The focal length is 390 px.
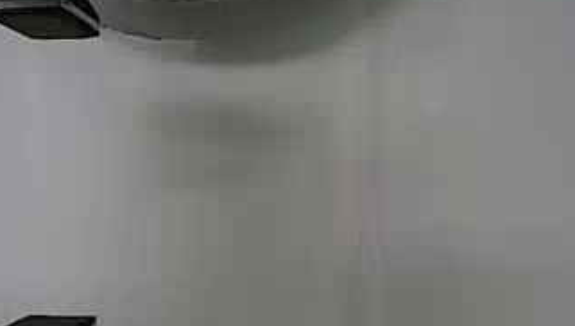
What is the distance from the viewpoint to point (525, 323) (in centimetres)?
22.6

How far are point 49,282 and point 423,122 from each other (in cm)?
22.8

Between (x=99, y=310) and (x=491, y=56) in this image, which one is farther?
(x=491, y=56)

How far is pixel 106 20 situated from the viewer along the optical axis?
0.593 feet

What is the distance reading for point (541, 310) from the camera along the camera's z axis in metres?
0.228

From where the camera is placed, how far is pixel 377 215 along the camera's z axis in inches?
8.75

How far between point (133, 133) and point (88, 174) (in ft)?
0.108

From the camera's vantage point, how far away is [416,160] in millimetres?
227

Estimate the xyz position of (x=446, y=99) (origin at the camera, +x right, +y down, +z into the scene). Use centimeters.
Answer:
(9.4, -3.8, 23.1)

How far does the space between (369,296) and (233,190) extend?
0.098 m

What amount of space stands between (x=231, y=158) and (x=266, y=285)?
0.242ft

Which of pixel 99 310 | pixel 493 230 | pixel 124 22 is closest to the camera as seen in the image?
pixel 124 22

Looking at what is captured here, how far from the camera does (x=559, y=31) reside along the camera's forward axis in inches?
9.47

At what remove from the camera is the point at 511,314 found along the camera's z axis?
226 mm

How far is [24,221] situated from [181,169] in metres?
0.089

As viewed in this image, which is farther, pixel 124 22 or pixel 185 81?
pixel 185 81

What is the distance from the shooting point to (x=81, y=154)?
21.0 centimetres

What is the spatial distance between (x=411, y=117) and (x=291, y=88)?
0.072 m

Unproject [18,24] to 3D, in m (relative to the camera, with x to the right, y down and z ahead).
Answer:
(-0.092, -0.047, 0.132)

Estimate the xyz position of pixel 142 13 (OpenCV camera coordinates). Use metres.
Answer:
(-0.065, -0.067, 0.175)

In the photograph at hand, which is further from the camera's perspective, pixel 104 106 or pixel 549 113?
pixel 549 113

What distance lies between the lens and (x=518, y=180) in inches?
9.11

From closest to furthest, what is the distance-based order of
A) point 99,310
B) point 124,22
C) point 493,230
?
1. point 124,22
2. point 99,310
3. point 493,230
